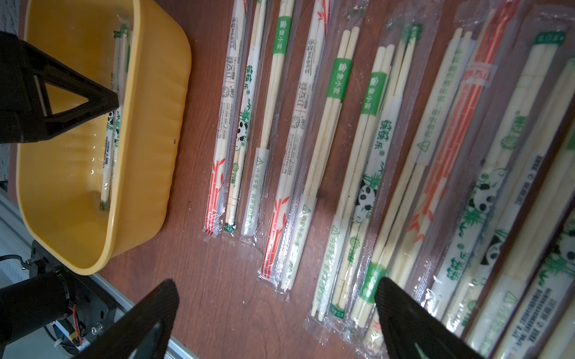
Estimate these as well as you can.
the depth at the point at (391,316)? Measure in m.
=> Depth: 0.090 metres.
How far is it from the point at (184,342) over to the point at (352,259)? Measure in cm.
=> About 20.9 centimetres, straight-line.
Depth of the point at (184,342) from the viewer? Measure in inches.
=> That's 8.8 inches.
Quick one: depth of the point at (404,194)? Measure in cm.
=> The depth is 13.8 centimetres.
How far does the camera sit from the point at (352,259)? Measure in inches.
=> Around 5.9 inches.
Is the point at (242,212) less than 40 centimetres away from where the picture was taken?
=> Yes.
